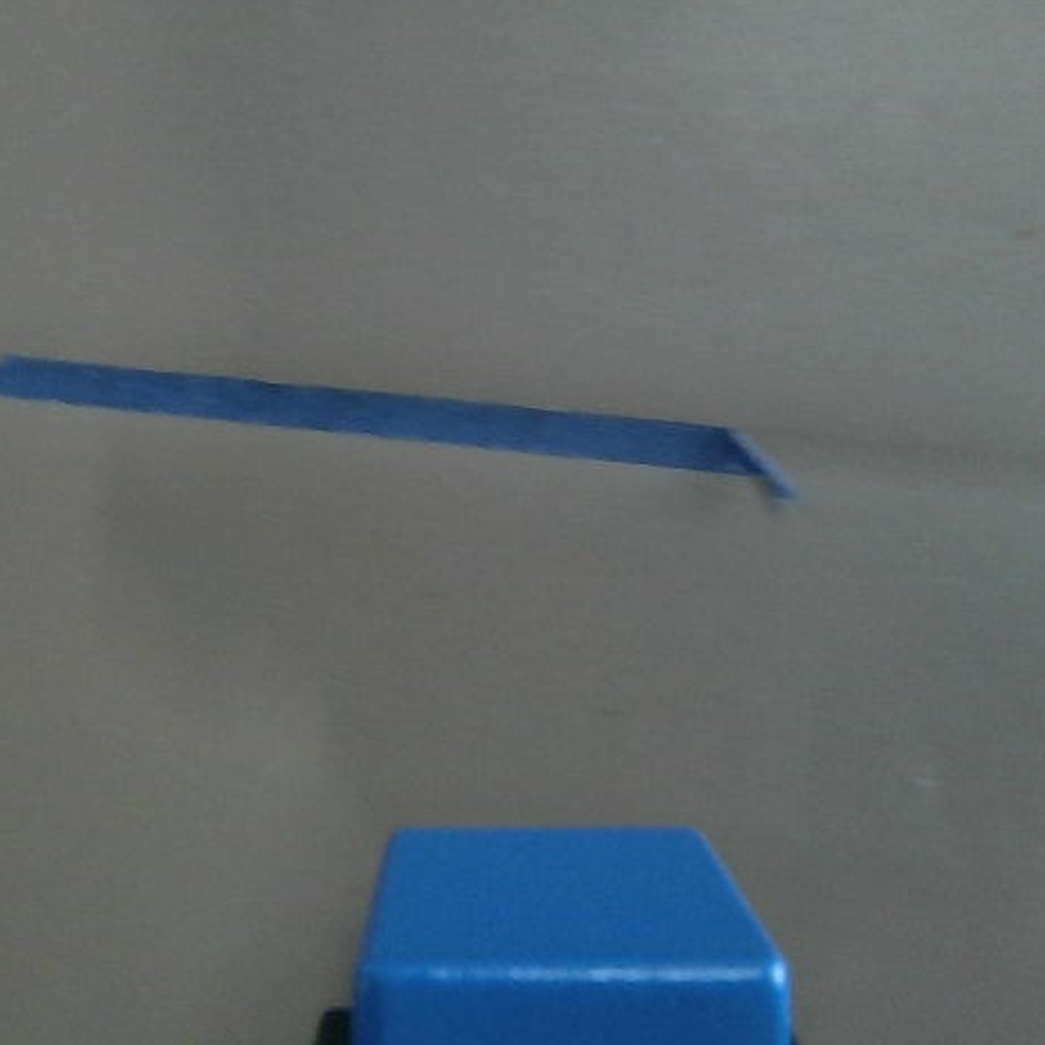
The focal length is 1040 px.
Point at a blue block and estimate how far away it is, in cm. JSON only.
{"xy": [566, 972], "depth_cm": 12.7}
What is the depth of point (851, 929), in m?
0.21
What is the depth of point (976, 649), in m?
0.21
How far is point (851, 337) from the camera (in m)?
0.22
